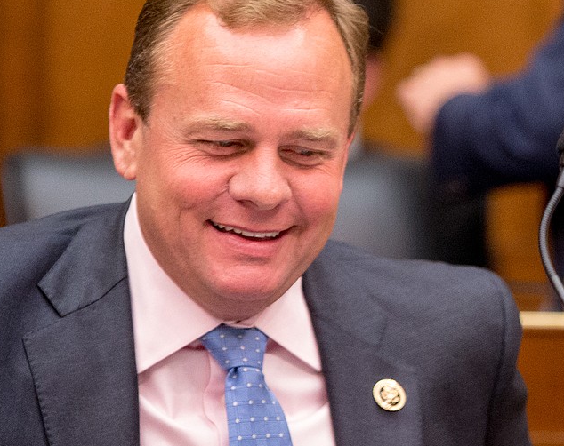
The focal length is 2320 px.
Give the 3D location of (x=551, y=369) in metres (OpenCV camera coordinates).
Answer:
(0.50, 0.27, 4.34)

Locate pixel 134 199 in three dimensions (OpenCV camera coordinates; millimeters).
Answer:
(-229, -37, 3608)

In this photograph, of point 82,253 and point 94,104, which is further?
point 94,104

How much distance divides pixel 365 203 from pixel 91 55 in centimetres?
265

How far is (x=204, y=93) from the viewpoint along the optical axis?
10.3 feet

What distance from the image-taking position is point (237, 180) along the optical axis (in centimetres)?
313

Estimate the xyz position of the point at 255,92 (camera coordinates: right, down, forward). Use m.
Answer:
(-0.04, -0.17, 3.11)

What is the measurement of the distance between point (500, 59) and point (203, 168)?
15.7 ft

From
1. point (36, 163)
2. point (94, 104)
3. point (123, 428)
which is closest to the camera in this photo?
point (123, 428)

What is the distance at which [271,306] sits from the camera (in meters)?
3.50

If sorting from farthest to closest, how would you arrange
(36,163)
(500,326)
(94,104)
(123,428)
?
(94,104) > (36,163) > (500,326) > (123,428)

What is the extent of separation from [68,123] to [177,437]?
4576 mm

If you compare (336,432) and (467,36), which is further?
(467,36)

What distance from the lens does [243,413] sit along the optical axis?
3235mm

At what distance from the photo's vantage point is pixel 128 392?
3.19m

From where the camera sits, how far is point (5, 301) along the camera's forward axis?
3215 millimetres

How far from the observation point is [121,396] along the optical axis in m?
3.18

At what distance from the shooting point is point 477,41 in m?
7.83

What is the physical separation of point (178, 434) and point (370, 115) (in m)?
4.68

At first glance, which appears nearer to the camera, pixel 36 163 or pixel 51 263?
pixel 51 263

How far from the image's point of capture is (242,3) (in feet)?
10.4

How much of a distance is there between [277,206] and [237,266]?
0.10m

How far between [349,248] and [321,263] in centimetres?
21
